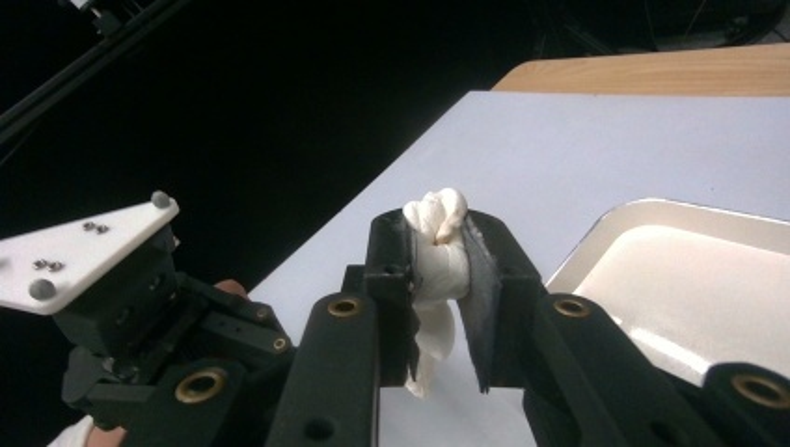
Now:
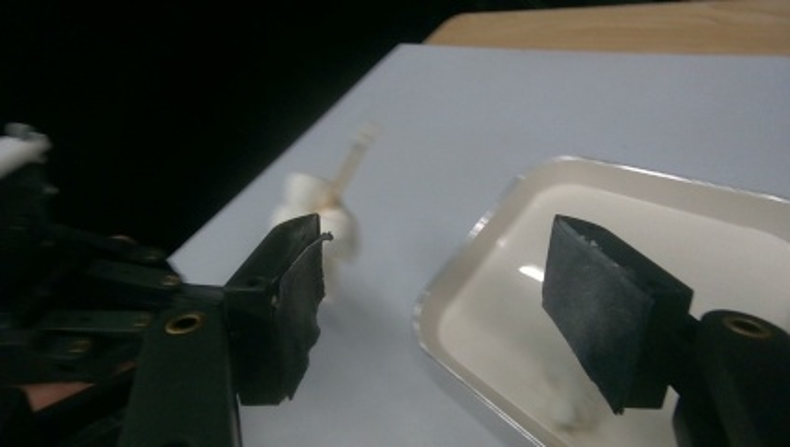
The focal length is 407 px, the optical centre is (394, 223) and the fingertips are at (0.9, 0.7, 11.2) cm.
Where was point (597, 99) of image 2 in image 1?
[677, 142]
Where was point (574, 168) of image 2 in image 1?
[660, 209]
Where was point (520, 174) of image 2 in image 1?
[604, 215]
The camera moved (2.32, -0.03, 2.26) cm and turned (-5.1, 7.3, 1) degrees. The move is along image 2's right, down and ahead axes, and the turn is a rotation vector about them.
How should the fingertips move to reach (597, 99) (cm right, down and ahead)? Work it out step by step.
In image 1: (677, 142)
Lens distortion: small, but the point shifts too little to triangulate reliably
Estimated depth ≈ 29.9 cm
Right of the camera ≈ 15.1 cm
Down from the camera ≈ -9.2 cm
From the fingertips = (right, down, depth) − fingertips = (15.1, -9.2, 29.9) − (0.9, 0.7, 11.2) = (14.2, -9.9, 18.7) cm
Between the fingers? no
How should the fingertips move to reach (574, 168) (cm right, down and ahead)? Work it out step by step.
In image 1: (660, 209)
Lens distortion: small, but the point shifts too little to triangulate reliably
Estimated depth ≈ 25.0 cm
Right of the camera = (x − centre x) × depth ÷ focal length = (574 − 394) × 25.0 ÷ 407 = 11.1 cm
Down from the camera = (y − centre y) × depth ÷ focal length = (168 − 223) × 25.0 ÷ 407 = -3.4 cm
From the fingertips = (right, down, depth) − fingertips = (11.1, -3.4, 25.0) − (0.9, 0.7, 11.2) = (10.2, -4.1, 13.8) cm
Between the fingers? no
